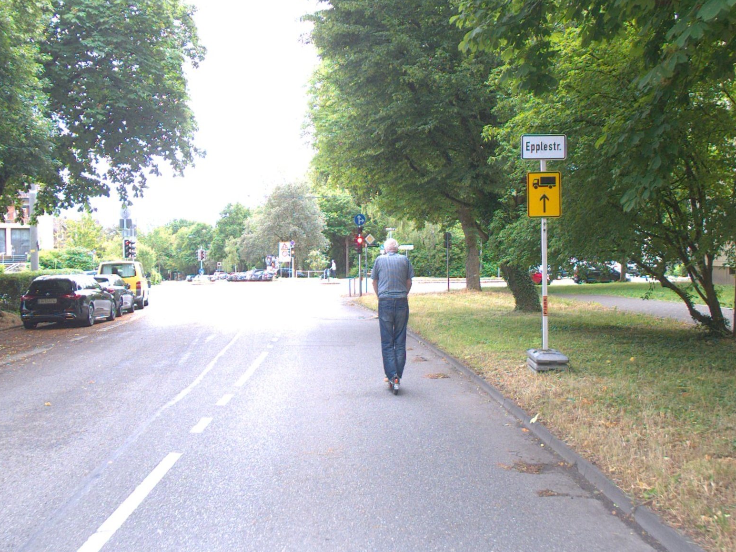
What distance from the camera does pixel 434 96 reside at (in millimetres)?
17208

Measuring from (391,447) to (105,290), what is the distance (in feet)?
62.2

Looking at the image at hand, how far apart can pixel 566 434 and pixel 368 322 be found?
1655 centimetres

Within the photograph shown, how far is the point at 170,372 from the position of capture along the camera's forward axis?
11492 mm

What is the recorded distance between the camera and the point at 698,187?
44.6ft

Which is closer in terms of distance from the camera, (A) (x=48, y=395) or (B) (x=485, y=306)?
(A) (x=48, y=395)

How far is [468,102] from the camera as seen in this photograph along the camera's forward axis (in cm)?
1796

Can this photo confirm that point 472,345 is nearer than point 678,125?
No

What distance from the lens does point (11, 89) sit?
12.3 m

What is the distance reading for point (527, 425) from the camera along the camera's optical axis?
7.78 meters

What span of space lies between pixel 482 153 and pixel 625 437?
12997 mm

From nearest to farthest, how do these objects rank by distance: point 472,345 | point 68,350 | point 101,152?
point 472,345, point 68,350, point 101,152

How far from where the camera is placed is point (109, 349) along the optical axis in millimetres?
15078

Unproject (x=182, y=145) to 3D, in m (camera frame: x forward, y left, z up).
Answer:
(23.57, 5.71, 3.83)

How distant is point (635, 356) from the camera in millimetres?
11252

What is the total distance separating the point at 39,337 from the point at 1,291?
275 inches

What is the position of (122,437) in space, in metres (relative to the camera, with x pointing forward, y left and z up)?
(7.07, 2.27, -1.42)

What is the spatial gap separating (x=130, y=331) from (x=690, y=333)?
1340 centimetres

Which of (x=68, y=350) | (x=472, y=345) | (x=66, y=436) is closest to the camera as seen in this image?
(x=66, y=436)

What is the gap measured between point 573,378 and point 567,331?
22.8 ft

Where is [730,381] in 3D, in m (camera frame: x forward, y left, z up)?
(8.51, -3.97, -1.10)

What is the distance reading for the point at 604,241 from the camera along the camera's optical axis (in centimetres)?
1293

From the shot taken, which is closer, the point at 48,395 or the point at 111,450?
the point at 111,450
